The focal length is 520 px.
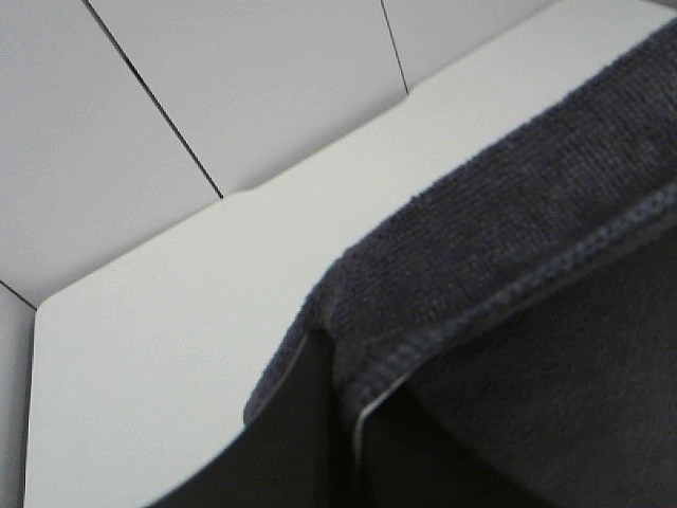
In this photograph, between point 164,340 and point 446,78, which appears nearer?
point 164,340

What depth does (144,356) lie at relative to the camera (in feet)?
2.561

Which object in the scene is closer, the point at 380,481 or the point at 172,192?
the point at 380,481

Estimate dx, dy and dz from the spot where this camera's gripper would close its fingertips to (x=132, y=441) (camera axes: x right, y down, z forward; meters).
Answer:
(-0.264, 0.242, 0.563)

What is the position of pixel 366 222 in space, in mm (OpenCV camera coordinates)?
(47, -13, 816)

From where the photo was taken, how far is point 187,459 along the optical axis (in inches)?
25.13

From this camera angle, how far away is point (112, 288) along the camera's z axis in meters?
0.916

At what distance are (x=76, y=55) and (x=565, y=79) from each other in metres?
0.768

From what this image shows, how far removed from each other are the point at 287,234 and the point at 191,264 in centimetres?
17.4

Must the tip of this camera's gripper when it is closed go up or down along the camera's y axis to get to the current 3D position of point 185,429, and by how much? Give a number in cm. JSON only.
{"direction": "down", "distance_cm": 22.0}

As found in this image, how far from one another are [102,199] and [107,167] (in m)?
0.063

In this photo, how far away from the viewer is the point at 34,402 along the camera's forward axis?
0.792 m

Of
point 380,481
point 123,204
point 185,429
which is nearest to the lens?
point 380,481

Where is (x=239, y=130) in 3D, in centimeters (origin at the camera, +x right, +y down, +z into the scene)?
(-17.2, -17.8, 92.6)

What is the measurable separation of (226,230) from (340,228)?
22.0 cm

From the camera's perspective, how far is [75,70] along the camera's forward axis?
2.463ft

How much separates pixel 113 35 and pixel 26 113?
169 mm

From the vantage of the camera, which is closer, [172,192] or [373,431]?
[373,431]

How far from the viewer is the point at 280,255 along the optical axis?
830 millimetres

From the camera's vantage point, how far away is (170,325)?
2.645ft

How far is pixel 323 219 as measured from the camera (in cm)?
85.6

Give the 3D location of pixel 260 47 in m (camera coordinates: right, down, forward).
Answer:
(-0.123, -0.300, 0.855)

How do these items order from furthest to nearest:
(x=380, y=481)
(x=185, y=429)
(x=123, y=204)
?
1. (x=123, y=204)
2. (x=185, y=429)
3. (x=380, y=481)

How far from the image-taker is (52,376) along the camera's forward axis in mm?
818

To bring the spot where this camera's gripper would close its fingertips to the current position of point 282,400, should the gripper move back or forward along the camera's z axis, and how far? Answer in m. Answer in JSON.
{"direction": "back", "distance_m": 0.035}

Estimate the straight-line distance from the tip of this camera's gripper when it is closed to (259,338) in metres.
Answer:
0.628

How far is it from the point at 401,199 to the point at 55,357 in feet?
1.995
